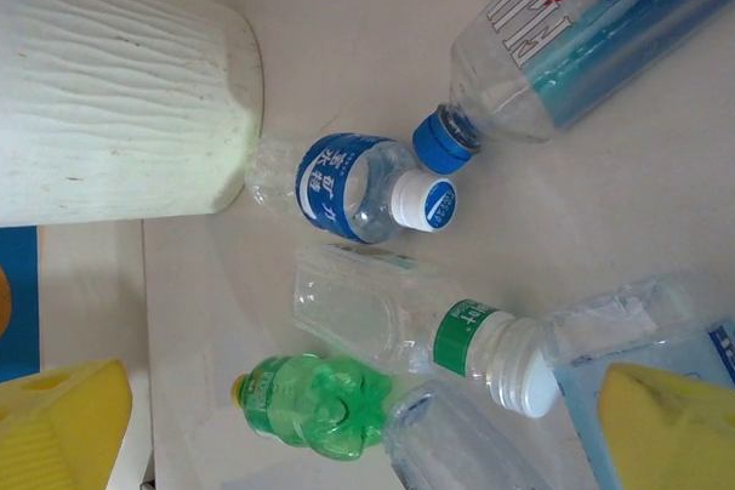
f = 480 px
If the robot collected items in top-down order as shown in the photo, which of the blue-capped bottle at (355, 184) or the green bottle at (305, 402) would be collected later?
The green bottle.
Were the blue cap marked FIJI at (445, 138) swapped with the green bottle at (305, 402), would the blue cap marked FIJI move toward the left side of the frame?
Yes.
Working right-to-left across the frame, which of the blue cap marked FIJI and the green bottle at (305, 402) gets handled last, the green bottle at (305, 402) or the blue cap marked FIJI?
The green bottle.
